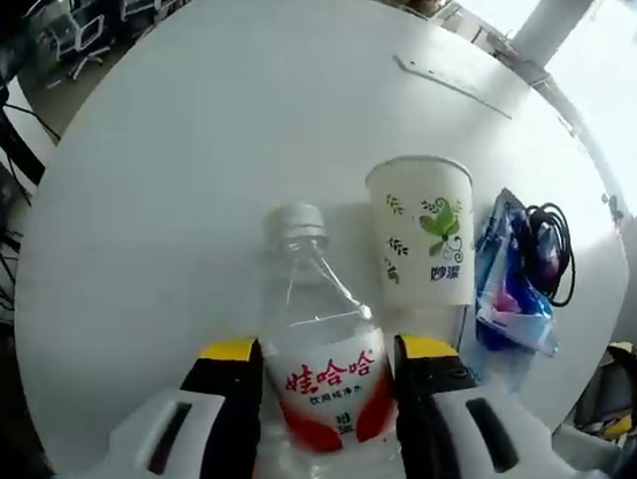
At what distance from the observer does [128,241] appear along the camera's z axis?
0.128 metres

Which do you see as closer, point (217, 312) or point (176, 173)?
point (217, 312)

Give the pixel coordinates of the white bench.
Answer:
(184, 165)

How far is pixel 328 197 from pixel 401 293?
0.085 m

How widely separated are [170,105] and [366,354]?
0.251 meters

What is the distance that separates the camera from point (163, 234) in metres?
0.135

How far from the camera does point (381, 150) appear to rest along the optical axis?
0.197 metres

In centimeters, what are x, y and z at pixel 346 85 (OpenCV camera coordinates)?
(2.9, -16.9, 22.7)

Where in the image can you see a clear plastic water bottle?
(324, 355)

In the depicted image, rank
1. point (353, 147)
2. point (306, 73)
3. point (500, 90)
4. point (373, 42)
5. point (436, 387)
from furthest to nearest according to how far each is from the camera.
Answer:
point (500, 90), point (373, 42), point (306, 73), point (353, 147), point (436, 387)

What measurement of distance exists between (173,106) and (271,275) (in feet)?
0.615

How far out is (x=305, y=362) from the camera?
0.079 m

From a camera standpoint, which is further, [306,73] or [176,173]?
[306,73]

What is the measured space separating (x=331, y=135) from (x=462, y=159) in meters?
0.151

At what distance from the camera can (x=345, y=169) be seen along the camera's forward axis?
0.181m

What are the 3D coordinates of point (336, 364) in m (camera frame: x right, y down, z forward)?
(0.006, 0.044, 0.078)

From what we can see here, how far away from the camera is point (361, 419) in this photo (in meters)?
0.072

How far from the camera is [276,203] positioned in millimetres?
159

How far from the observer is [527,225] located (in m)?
0.154
